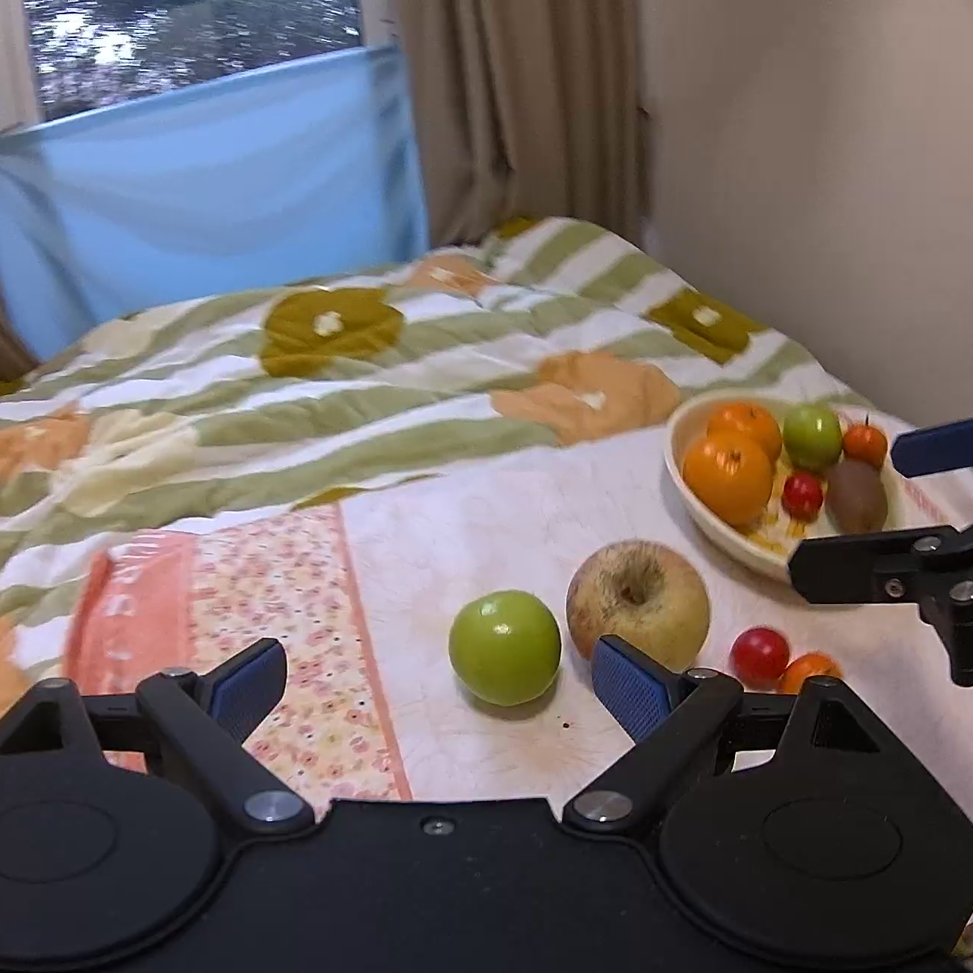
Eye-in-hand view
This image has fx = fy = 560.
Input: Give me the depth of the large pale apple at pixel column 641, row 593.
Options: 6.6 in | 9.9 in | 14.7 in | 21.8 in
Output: 9.9 in
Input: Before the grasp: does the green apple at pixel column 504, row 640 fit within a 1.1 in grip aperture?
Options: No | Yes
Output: No
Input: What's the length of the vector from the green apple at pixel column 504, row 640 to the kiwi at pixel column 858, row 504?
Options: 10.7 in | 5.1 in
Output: 10.7 in
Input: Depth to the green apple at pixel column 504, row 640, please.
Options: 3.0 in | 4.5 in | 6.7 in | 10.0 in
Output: 10.0 in
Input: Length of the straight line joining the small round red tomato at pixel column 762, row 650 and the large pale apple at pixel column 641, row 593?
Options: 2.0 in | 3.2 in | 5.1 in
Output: 3.2 in
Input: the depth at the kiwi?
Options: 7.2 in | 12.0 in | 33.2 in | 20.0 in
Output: 12.0 in
